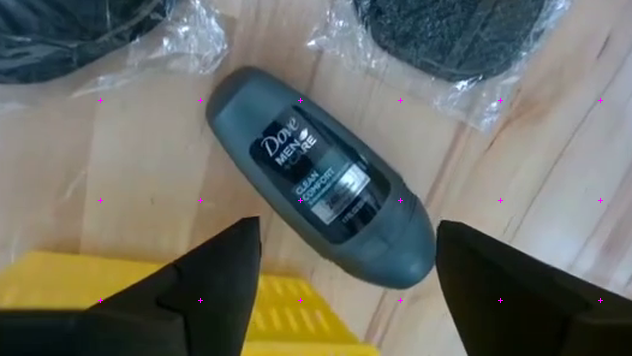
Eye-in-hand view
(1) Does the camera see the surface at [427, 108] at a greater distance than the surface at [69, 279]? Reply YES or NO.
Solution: YES.
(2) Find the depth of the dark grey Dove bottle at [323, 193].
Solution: About 145 mm.
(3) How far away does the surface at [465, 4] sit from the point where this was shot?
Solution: About 158 mm.
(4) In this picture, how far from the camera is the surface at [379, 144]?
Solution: About 183 mm.
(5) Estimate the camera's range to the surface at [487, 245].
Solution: About 86 mm.
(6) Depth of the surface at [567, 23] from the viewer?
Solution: About 182 mm.
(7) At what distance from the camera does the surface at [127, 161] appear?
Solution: About 154 mm.
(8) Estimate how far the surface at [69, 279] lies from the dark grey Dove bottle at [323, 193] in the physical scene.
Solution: About 101 mm.
